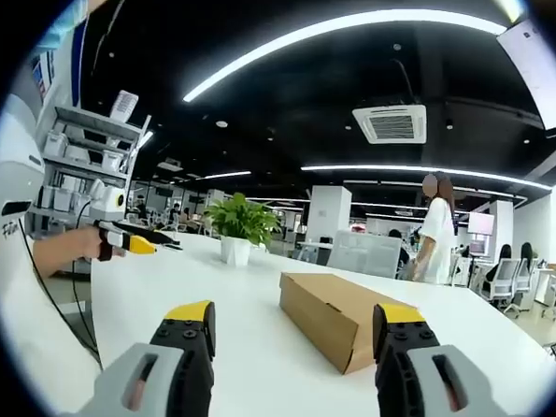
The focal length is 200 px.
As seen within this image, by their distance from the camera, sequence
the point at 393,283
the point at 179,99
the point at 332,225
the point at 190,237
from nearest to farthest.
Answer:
1. the point at 393,283
2. the point at 190,237
3. the point at 179,99
4. the point at 332,225

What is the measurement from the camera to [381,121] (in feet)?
6.91

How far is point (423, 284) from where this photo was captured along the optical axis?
788 mm

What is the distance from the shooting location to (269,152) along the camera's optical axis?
423.7cm

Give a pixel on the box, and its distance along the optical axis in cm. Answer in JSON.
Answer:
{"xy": [343, 311], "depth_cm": 24.3}

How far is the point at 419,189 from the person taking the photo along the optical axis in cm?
440.6

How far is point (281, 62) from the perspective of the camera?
1808mm

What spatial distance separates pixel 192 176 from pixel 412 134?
5.51 meters

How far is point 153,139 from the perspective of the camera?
12.721 ft

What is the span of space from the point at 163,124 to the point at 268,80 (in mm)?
2518

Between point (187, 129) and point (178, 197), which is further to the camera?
point (178, 197)

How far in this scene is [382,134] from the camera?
7.835ft

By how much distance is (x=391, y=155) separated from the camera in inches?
126.43

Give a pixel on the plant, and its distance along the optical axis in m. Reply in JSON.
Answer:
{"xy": [237, 222], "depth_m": 0.854}

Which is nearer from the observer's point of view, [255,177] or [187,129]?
[187,129]

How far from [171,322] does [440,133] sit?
344.7 centimetres

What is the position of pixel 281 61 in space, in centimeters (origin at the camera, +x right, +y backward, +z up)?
(1.9, -179.5, 169.5)

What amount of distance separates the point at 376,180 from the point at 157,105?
5344mm

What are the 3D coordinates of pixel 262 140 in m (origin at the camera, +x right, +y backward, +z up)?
(-0.323, -3.761, 1.352)
